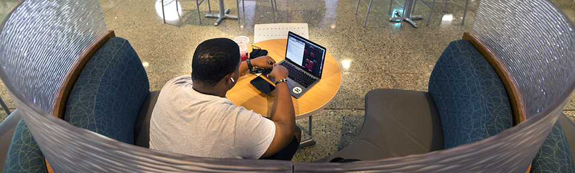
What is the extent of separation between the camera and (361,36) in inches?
151

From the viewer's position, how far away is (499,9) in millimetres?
1542

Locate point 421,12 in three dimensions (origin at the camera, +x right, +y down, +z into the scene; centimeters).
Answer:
(198, -109, 443)

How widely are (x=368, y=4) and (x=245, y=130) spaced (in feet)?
13.5

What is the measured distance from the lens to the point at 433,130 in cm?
184

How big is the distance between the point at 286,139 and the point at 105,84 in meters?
1.04

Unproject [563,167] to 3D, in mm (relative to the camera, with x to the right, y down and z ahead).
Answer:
(1147, 337, 1243)

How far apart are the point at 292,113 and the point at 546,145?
114 cm

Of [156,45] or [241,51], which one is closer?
[241,51]

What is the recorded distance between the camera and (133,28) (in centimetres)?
399

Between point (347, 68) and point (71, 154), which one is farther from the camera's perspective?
point (347, 68)

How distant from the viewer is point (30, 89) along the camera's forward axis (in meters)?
1.03

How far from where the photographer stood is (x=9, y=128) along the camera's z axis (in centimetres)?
179

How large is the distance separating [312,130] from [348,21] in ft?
7.51

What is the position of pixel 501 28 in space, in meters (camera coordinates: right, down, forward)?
(1.10, -0.30, 1.54)

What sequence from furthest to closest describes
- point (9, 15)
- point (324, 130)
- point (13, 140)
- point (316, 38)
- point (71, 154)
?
point (316, 38), point (324, 130), point (13, 140), point (9, 15), point (71, 154)

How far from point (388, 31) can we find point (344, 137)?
2.11 meters

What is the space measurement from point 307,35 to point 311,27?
147cm

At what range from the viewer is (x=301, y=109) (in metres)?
1.70

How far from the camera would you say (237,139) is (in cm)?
114

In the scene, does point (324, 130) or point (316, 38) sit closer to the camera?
point (324, 130)

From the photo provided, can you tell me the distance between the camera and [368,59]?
3346mm

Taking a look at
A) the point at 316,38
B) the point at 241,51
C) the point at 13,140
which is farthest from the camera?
the point at 316,38
